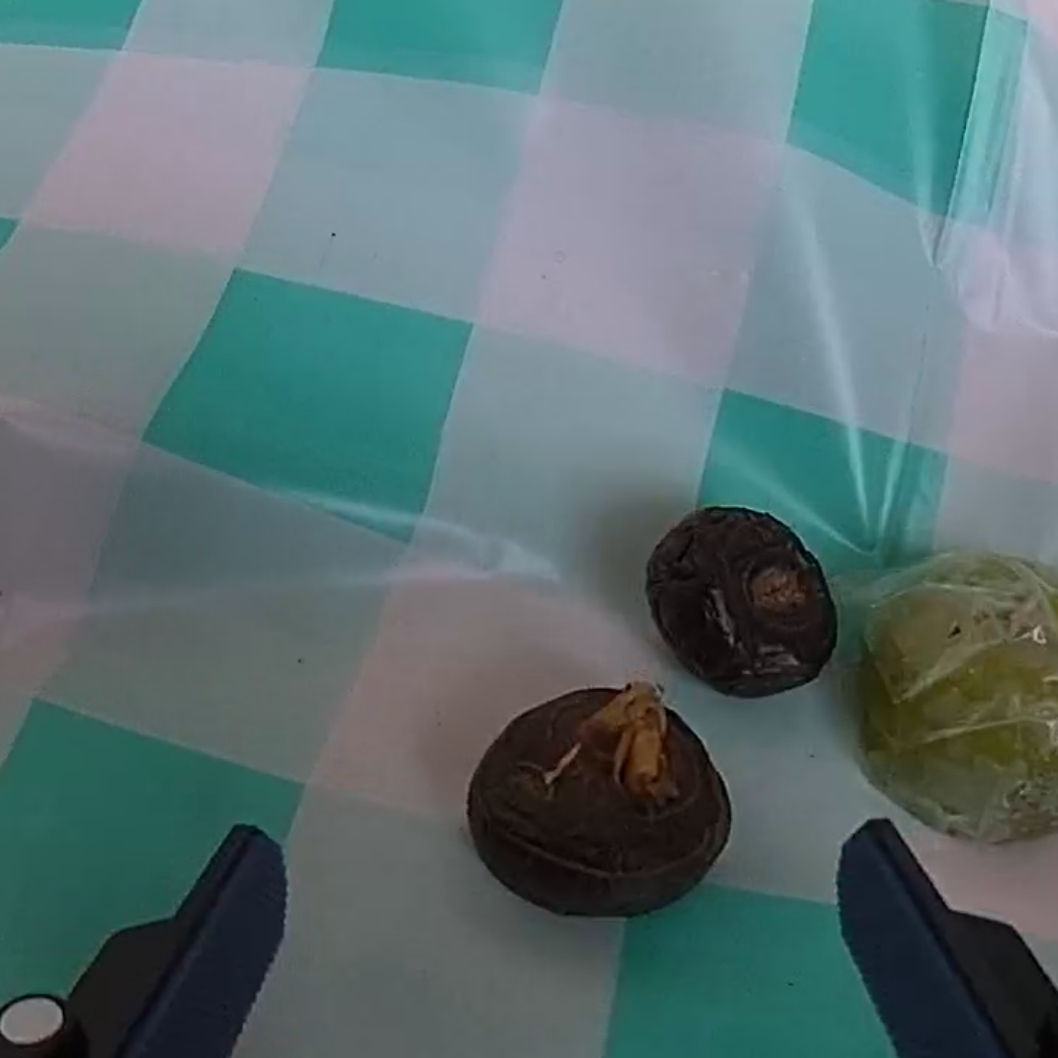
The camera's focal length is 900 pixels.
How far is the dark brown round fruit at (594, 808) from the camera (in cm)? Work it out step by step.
Real size ≈ 3.9 cm
Opposite edges: (488, 868), (703, 748)
Size in the image = √((703 - 488)² + (868 - 748)²) = 246 px
Depth = focal length × real size / size in the image = 900 × 3.9 / 246 = 14.3 cm
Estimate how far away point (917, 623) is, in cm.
16.5
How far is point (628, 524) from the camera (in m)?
0.19
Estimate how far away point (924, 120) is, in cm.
17.7
